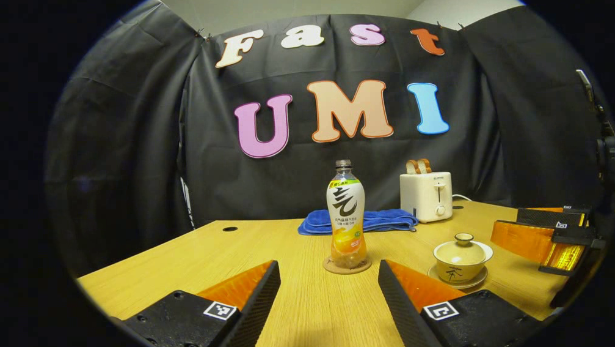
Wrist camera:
1. Need to know how much deeper the spot at pixel (342, 91) is than the wooden table at (184, 254). Use cm. Roughly is fine.
About 39 centimeters
2. Assess if the spot at pixel (260, 89) is at a larger distance from the camera than the spot at pixel (168, 160). Reply YES or NO.
YES
3. From this vantage point, how far off is the spot at pixel (180, 183)? Use cm. Roughly is fine.
About 73 centimeters
4. Give me the range from the camera to the spot at pixel (309, 104). Use cm. Roughly is fine.
About 80 centimeters
5. How far does the spot at pixel (248, 181) lie from the point of view of this shot? Use cm. Roughly is fine.
About 82 centimeters
6. What's the camera depth reading for the spot at pixel (333, 257)? Use cm. Roughly is fine.
About 31 centimeters
